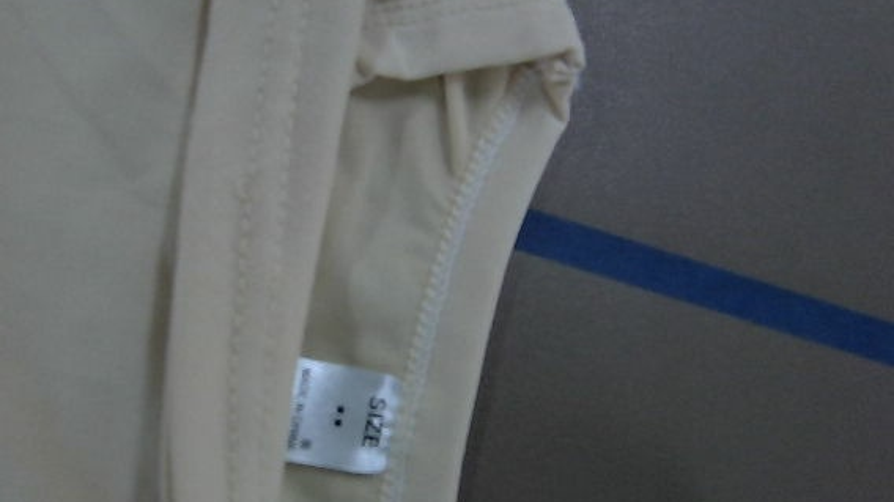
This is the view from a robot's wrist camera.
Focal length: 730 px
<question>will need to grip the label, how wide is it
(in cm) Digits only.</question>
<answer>2.1</answer>
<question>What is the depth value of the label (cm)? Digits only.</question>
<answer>14.7</answer>
